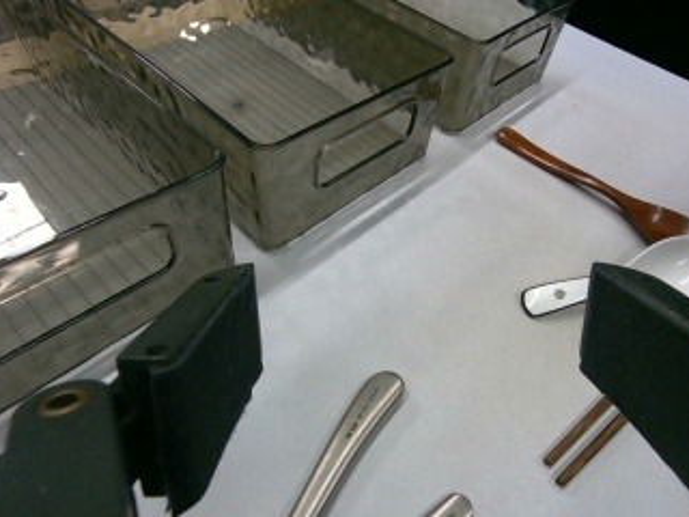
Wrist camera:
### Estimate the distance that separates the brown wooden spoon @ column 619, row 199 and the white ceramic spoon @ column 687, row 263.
6.5 cm.

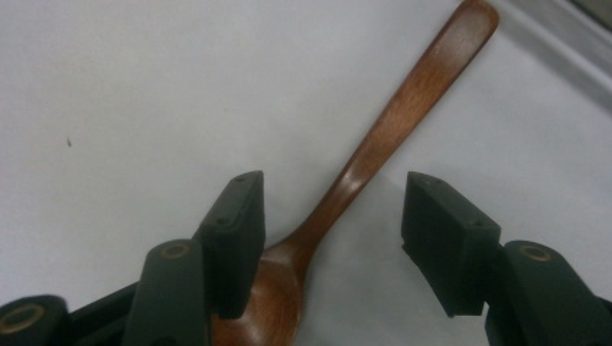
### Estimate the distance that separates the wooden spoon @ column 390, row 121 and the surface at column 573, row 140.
6.8 cm.

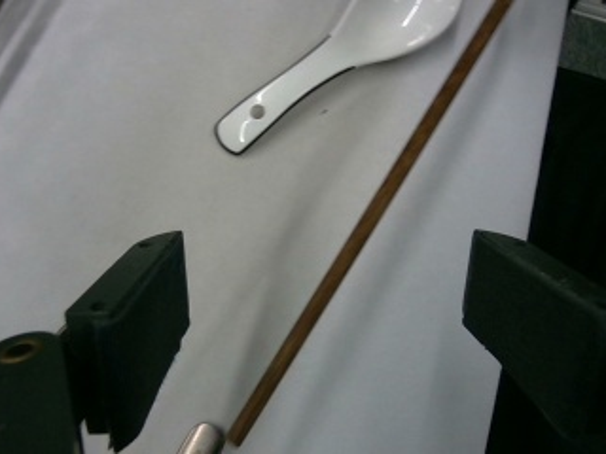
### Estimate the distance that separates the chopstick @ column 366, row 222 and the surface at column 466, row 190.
4.8 cm.

